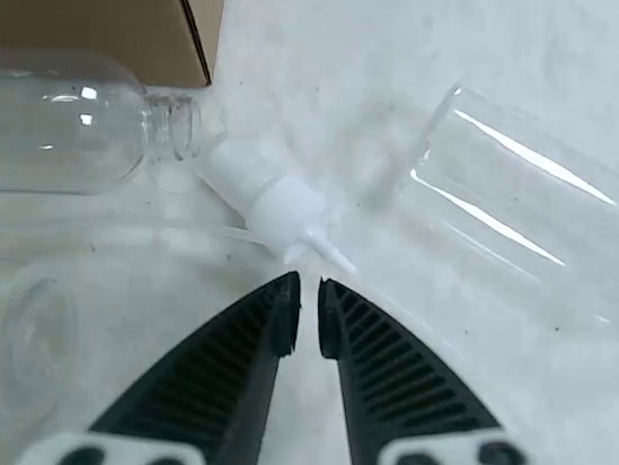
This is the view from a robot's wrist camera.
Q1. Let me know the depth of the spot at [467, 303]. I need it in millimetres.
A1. Maybe 177 mm.

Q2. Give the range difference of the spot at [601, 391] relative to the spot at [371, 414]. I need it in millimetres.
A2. Estimated 81 mm.

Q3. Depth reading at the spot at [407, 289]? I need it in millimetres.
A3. 177 mm, roughly.

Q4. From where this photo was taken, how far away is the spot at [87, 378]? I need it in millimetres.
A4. It's 163 mm away.

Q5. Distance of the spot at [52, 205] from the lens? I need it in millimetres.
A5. I'd say 180 mm.

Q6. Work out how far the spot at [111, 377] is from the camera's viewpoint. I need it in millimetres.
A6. It's 163 mm away.

